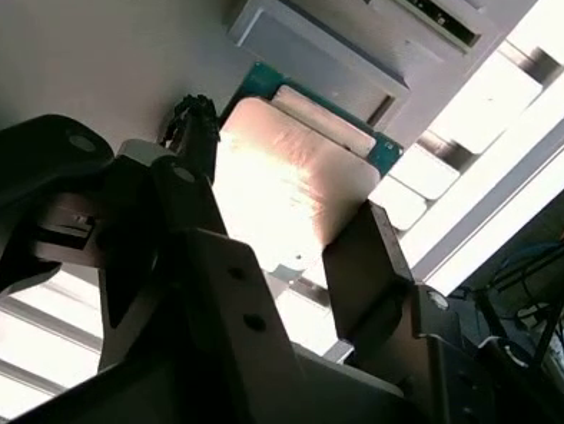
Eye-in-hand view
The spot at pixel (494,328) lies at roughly 1.116 metres from the camera.
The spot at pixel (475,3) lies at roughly 0.175 metres from the camera.
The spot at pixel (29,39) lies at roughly 0.175 metres from the camera.
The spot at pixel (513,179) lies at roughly 0.218 metres from the camera.
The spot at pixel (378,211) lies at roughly 0.153 metres from the camera.
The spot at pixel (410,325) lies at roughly 0.114 metres from the camera.
